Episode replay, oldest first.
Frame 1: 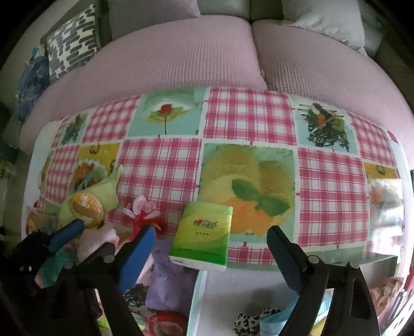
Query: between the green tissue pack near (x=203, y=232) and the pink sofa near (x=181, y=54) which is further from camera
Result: pink sofa
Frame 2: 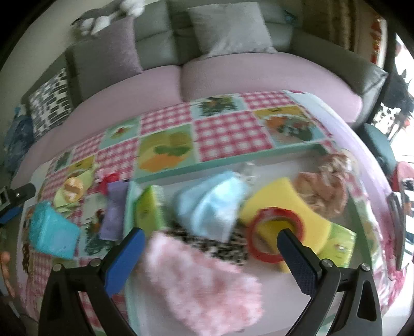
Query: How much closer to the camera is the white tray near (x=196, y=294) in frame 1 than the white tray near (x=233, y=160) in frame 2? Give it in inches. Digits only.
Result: 3.3
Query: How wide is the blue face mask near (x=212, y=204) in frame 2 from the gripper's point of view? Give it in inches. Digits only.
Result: 2.6
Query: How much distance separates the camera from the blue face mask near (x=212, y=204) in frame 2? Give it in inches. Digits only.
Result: 6.1
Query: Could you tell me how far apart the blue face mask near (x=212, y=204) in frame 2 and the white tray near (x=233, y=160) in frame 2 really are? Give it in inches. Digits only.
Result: 3.1
